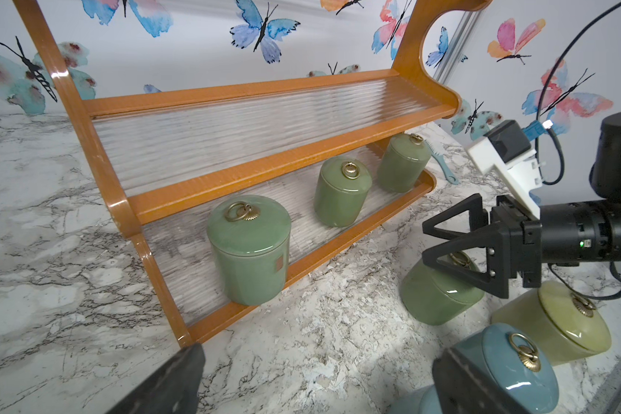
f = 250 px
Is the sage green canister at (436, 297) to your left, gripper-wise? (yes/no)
No.
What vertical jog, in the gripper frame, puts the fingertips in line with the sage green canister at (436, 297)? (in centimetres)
down 11.7
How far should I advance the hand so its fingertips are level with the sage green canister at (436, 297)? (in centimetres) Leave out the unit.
15.1
